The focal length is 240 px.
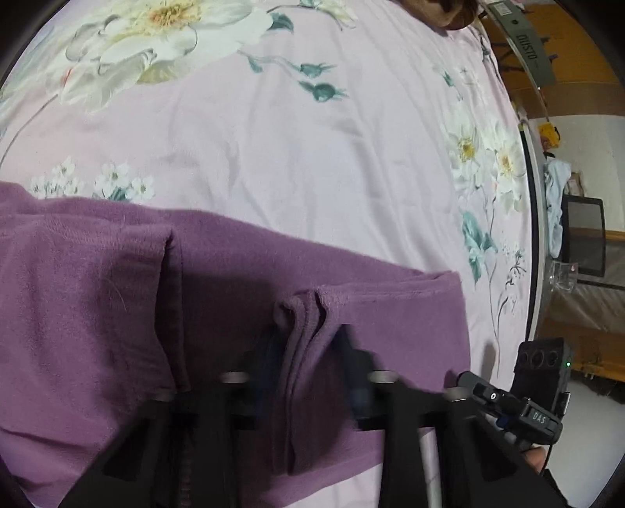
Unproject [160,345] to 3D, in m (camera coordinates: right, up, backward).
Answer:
(-0.066, -0.033, -0.086)

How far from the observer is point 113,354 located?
0.069 meters

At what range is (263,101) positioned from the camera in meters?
0.135

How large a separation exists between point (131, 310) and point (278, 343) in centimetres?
6.8

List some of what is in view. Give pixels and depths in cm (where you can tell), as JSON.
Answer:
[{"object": "pale cloth", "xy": [554, 203]}, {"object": "pink floral bedsheet", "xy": [313, 156], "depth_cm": 15.4}, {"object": "purple fleece garment", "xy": [97, 296]}, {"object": "dark screen", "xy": [586, 233]}]

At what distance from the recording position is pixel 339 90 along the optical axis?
15.9cm

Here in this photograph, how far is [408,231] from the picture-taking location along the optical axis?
0.198 meters

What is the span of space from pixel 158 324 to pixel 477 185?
393 mm

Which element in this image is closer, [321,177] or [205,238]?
[205,238]

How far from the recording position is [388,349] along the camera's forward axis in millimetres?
151

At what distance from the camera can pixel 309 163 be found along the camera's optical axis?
153 mm

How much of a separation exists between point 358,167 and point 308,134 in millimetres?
46

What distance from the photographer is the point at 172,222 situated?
0.111m

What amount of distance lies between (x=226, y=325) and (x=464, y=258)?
26.5 cm

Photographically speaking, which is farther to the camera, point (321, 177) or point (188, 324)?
point (321, 177)

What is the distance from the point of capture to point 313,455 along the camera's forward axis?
10.9 cm

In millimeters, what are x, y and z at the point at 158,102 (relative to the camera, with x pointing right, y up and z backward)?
(-98, 107, -104)

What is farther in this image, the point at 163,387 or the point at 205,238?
the point at 205,238
